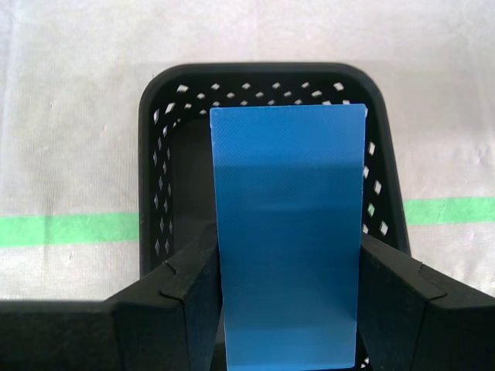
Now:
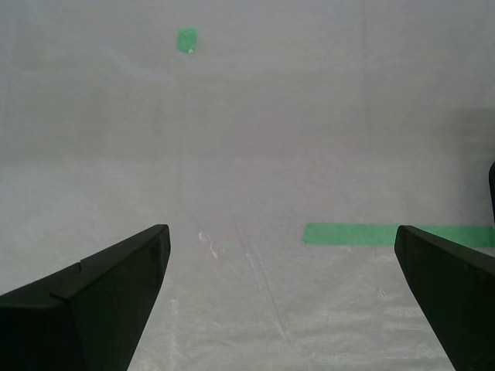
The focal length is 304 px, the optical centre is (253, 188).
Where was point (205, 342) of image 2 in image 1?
out of view
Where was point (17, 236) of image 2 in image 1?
out of view
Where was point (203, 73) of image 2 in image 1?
out of view
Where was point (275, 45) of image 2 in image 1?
out of view
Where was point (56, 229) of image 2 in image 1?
out of view
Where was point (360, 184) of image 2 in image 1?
out of view
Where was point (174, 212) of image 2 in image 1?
out of view
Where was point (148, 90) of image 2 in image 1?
out of view
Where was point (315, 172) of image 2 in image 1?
out of view
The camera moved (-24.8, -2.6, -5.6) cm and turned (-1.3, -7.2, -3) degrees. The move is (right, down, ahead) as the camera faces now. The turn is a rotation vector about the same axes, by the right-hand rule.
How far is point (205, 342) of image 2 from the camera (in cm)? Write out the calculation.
Same point in image 1: out of view, so can't triangulate
Estimated depth ≈ 25.1 cm
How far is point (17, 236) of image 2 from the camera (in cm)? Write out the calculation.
Same point in image 1: out of view, so can't triangulate
Estimated depth ≈ 26.8 cm
